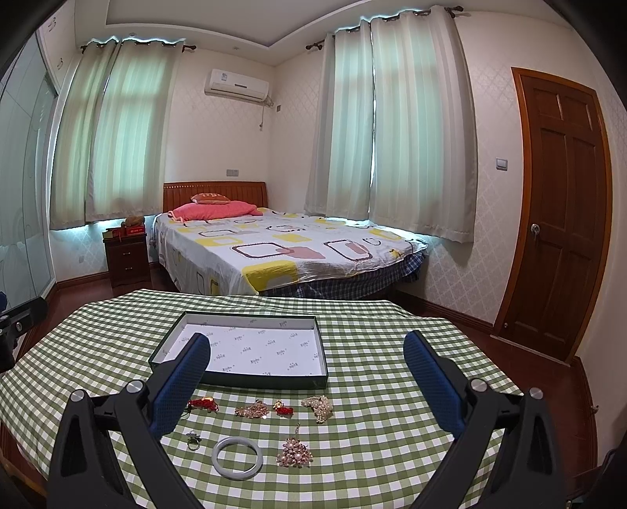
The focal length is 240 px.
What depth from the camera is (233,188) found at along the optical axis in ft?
9.18

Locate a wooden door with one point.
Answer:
(560,219)

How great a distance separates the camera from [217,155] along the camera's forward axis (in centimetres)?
257.7

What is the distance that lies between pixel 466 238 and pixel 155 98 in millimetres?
3223

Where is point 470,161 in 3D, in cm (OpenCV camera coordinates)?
(113.6, -74.1, 123.9)

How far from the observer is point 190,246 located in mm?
1178

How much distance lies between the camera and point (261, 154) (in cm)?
296.8

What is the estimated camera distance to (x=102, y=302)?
0.59 meters

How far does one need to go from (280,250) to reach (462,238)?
1.24 metres

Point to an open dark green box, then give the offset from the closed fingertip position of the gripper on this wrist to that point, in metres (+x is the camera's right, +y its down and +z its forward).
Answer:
(243,380), offset (-0.105, 0.150, 0.234)

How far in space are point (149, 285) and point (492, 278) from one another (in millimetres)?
2867

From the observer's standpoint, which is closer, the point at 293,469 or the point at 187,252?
the point at 293,469

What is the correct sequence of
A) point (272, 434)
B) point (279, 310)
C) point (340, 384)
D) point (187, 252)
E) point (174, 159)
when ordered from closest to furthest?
1. point (272, 434)
2. point (340, 384)
3. point (279, 310)
4. point (187, 252)
5. point (174, 159)

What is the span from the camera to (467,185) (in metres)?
1.28

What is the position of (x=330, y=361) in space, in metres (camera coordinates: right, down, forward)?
(0.052, 0.188, 0.459)

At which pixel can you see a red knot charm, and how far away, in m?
[203,404], 0.313 m

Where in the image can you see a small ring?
(193, 439)

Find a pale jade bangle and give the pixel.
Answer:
(237, 456)

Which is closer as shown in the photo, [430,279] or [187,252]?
[187,252]

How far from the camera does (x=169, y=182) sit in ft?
7.43

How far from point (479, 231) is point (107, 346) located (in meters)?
1.99

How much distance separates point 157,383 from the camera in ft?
0.22
